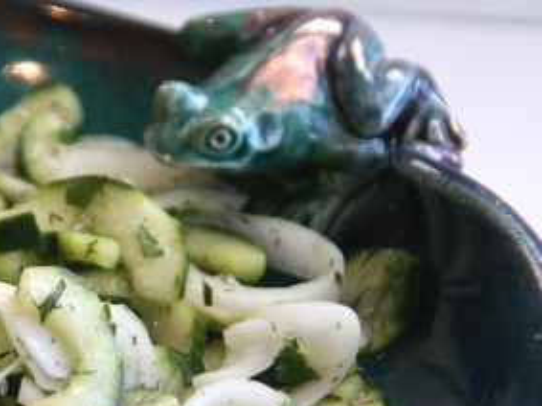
Work out how far the ceramic frog figurine near column 299, row 108 is from point column 207, row 129. I need it in millimetres. Return JSON. Answer: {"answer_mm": 22}
Is point column 496, row 83 set back farther from the camera than the ceramic frog figurine? Return JSON. Answer: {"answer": true}
Is point column 207, row 129 nearer than 600 mm to the camera or not? Return JSON. Answer: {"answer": true}
Camera distance of point column 259, row 102, in millimetres? Return JSON. Answer: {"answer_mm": 419}
What's the distance to point column 288, row 349 from the camera position, in millimetres? Return JSON. Answer: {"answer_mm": 384}
